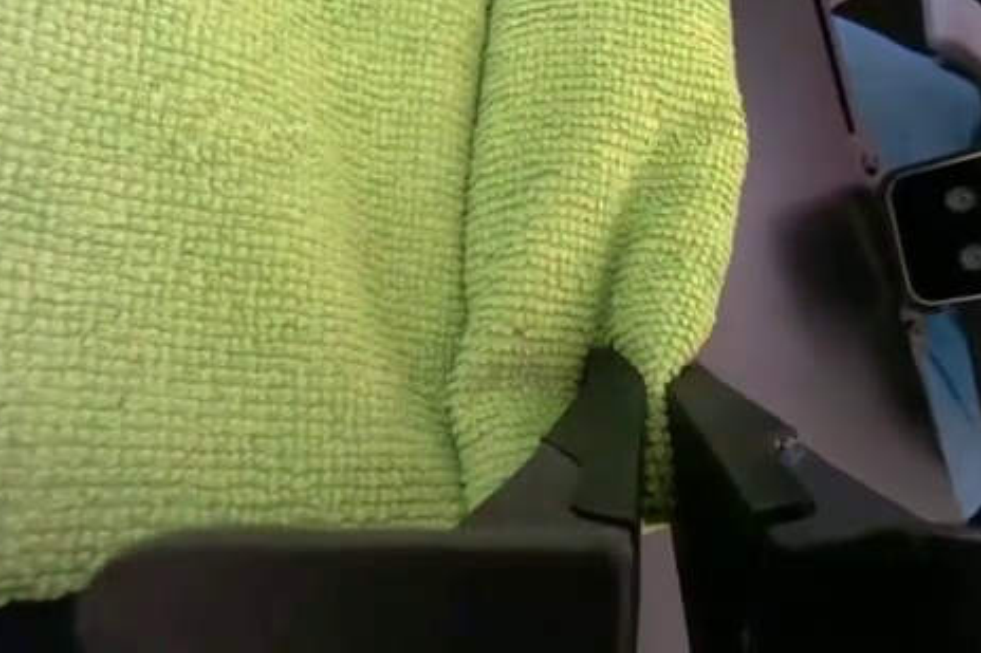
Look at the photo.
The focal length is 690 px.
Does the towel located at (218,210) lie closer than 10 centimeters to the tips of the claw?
Yes
